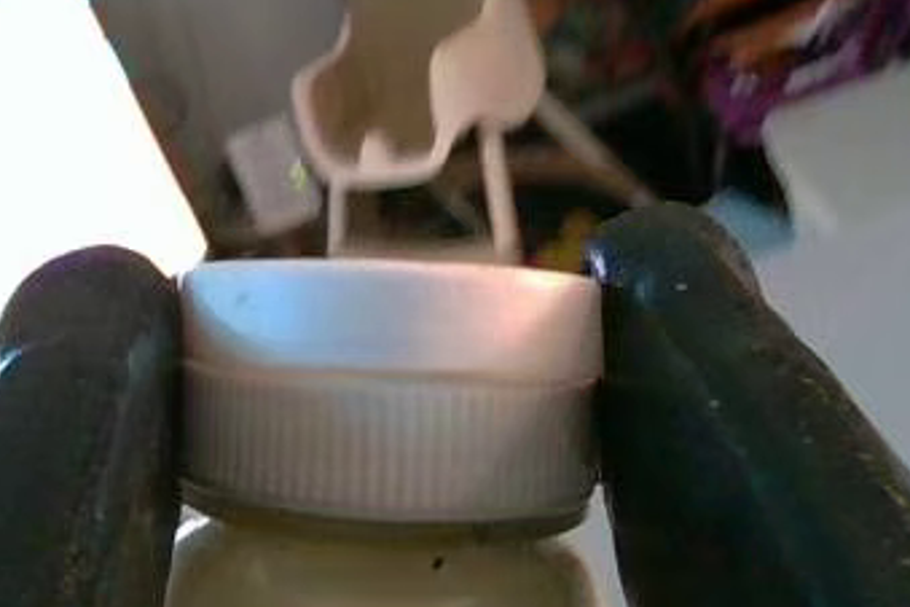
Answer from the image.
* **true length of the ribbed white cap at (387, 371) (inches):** 1.3
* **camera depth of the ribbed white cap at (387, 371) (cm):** 8.5
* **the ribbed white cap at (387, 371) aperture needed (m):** 0.021
